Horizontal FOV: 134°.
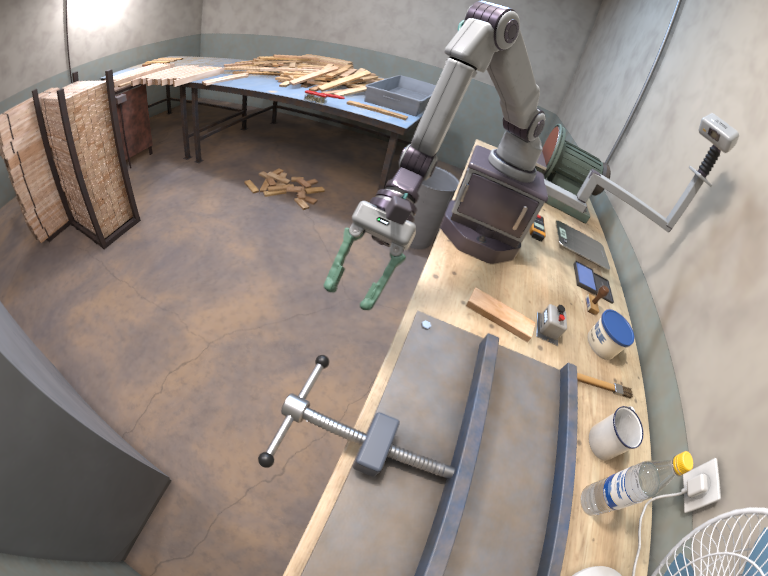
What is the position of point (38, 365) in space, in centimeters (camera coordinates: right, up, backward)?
(-100.7, -22.6, -55.8)

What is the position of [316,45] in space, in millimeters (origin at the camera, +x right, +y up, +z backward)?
(-752, 2703, -2926)

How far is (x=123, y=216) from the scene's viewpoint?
1.741 metres

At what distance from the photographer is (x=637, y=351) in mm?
710

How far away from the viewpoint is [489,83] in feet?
8.831

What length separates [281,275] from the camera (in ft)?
5.989

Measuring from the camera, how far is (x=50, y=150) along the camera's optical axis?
1.241m

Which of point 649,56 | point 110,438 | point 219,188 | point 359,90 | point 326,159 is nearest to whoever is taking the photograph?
point 110,438

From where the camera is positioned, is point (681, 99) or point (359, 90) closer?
point (681, 99)

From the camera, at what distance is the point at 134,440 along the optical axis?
1.012 m

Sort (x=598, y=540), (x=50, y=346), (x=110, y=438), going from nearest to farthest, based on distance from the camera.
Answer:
(x=598, y=540)
(x=110, y=438)
(x=50, y=346)

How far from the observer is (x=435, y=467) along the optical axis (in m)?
0.393

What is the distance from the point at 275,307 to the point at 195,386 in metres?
0.593

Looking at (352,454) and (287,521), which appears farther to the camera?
(287,521)

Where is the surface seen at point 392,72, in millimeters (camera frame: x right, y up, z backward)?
(89, 2249, -2930)

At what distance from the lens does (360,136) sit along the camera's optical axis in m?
3.460

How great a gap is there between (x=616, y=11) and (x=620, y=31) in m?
0.383

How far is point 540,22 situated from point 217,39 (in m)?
3.879

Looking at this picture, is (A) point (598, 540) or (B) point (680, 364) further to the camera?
(B) point (680, 364)

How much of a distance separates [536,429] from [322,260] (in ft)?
5.478

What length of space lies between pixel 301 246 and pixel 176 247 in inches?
32.49

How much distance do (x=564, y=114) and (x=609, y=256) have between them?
6.815 ft

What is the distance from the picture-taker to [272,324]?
1593mm
